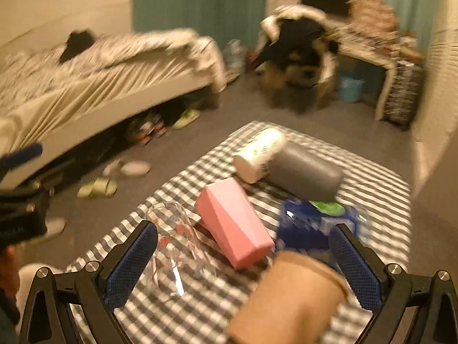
If pixel rows were numbered from the bottom of the photo upward, which of the grey cylinder at (x=304, y=175) or the brown paper cup would sit on a lower-numbered row?
the brown paper cup
If they were matching objects, which would take up more pixels in this wrist-camera shot, the grey cylinder at (x=304, y=175) or the brown paper cup?
the brown paper cup
If a photographer sorted just the brown paper cup and the grey cylinder at (x=304, y=175) into near and far layers, would the brown paper cup go in the background or the foreground?
the foreground
